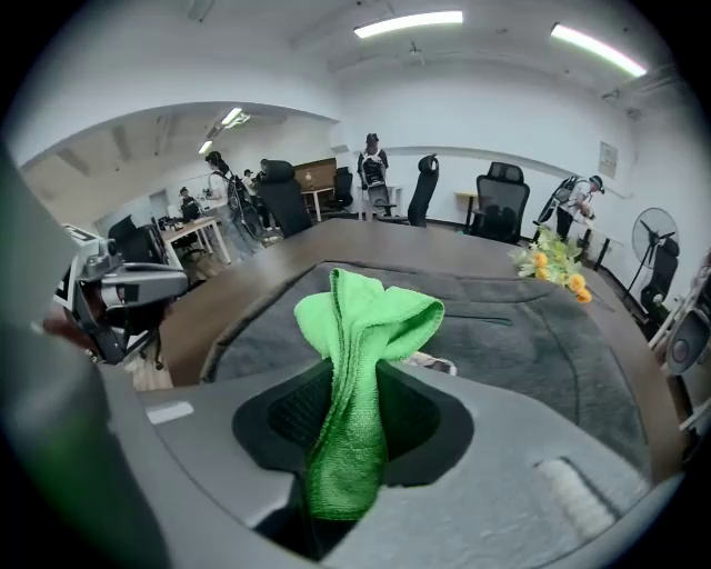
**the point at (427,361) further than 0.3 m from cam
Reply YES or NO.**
NO

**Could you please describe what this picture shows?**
A wide-angle view from a gripper shows a green cloth held over a table with a dark grey fabric item and yellow-orange flowers on it, in a white-walled room with office chairs and several people in the background.

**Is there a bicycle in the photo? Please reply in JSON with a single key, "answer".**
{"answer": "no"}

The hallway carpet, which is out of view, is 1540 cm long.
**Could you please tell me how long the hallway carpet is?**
The hallway carpet is 1540 cm long.

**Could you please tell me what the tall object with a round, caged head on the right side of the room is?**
It is a standing fan.

